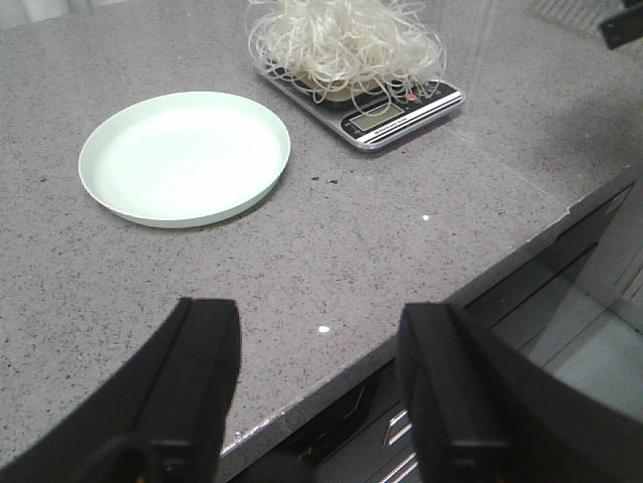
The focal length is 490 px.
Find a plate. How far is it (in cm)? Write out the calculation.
Pixel: (182, 160)
Endpoints: (78, 169), (289, 150)
Size in the image = √((289 - 78)² + (169 - 150)²) = 212 px
Physical size ≈ 17.9 cm
Distance from the camera = focal length · physical size / size in the image = 490 · 17.9 / 212 = 41.4 cm
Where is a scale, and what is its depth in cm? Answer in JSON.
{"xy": [383, 120], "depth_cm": 47.7}
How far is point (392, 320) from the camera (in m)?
0.343
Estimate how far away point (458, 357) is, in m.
0.093
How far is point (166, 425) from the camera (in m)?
0.075
